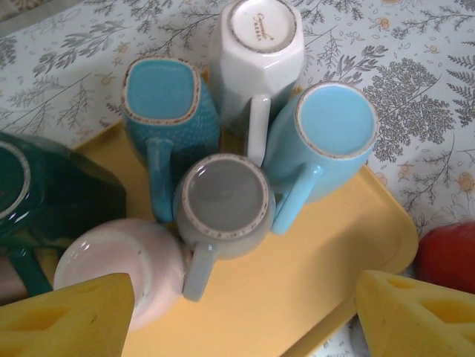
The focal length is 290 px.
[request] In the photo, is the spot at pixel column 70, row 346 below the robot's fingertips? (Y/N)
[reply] Y
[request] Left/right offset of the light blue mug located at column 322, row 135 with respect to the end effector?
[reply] Right: 5.1 centimeters
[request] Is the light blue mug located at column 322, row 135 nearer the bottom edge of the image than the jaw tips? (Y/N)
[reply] N
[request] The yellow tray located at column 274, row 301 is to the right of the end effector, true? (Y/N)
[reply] Y
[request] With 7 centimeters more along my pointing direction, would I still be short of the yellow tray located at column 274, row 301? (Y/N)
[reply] Y
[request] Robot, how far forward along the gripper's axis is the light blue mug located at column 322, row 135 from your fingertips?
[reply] Approx. 11.2 centimeters
